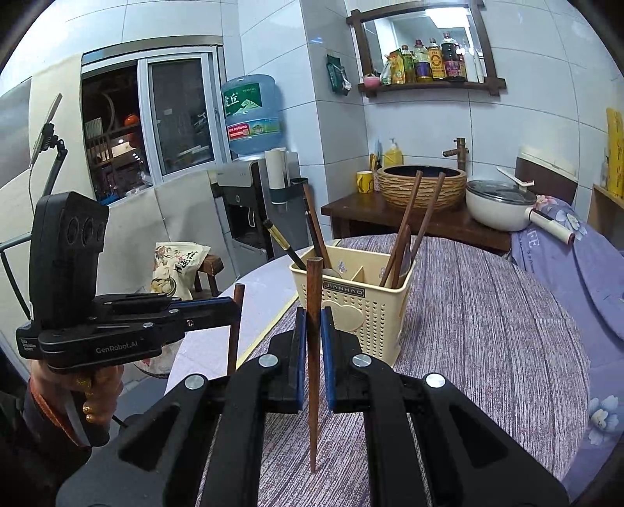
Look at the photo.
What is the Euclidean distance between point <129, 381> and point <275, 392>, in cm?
127.4 cm.
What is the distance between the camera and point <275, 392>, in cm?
6.5 cm.
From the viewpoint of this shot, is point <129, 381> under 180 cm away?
Yes.
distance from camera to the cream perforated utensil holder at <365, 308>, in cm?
25.3 cm.
